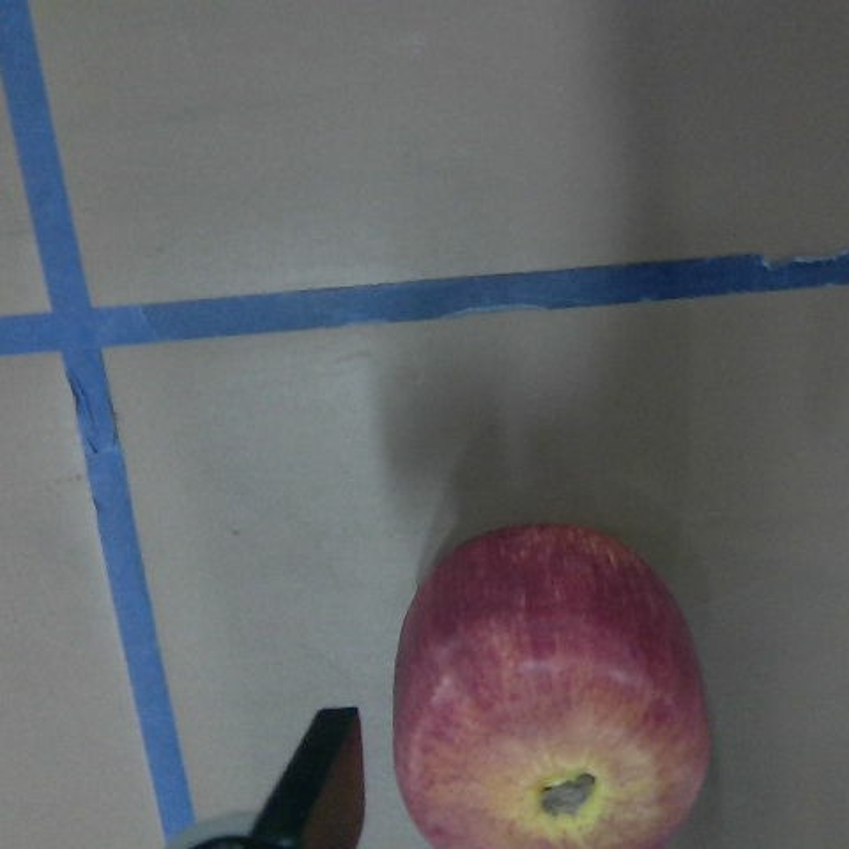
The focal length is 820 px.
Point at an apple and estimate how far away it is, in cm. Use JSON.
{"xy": [550, 729], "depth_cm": 16.5}
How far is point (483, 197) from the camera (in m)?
0.202
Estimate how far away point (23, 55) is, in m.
0.191
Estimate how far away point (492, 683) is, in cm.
16.6
